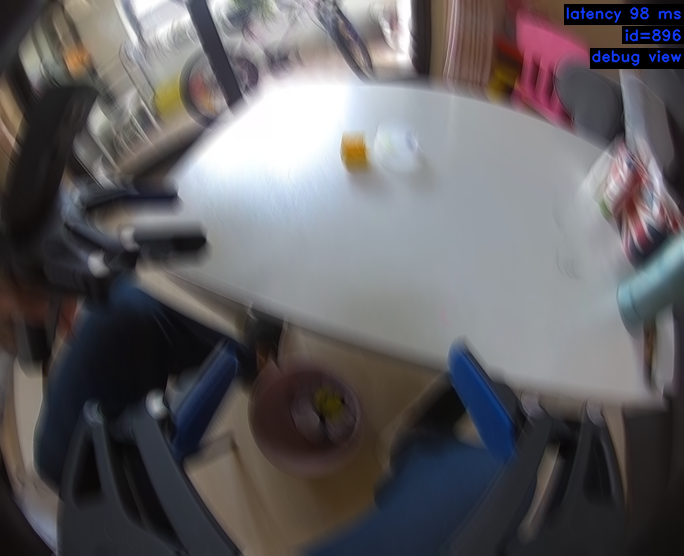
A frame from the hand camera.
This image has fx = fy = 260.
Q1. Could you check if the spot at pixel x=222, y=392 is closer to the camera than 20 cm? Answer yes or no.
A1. yes

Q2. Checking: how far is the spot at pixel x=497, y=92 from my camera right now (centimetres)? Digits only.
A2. 96.2

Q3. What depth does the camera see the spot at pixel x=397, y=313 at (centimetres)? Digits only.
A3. 23.1

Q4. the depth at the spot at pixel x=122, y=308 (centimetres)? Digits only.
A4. 22.7

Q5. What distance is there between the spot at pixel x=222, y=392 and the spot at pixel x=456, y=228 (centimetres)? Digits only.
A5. 26.2

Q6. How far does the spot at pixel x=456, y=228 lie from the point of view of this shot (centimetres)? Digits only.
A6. 26.2

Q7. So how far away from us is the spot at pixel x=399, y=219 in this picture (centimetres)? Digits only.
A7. 27.6

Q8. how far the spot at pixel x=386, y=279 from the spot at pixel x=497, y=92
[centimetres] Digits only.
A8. 145.9

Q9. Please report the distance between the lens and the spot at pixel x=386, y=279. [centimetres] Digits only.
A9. 24.7

